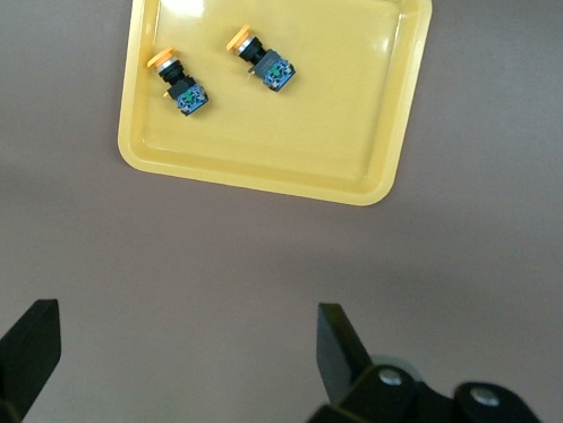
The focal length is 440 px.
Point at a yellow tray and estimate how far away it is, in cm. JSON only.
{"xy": [343, 106], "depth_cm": 53.7}
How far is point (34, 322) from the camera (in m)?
0.131
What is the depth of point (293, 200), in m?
0.558
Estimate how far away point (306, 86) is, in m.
0.535
